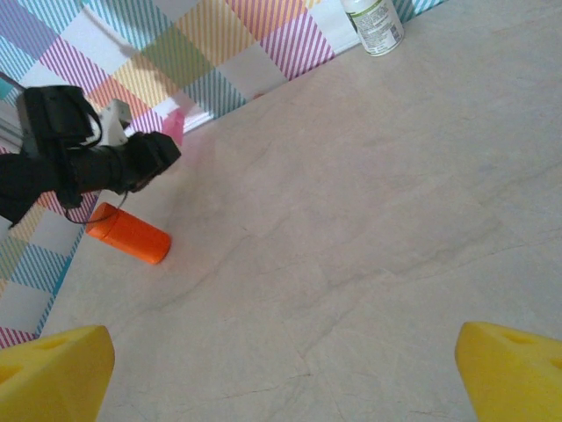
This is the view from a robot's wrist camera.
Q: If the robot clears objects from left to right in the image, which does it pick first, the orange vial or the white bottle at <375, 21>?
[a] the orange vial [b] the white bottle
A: [a]
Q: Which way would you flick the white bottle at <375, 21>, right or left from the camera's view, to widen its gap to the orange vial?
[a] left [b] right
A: [b]
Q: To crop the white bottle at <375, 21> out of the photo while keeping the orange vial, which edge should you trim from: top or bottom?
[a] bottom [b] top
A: [b]
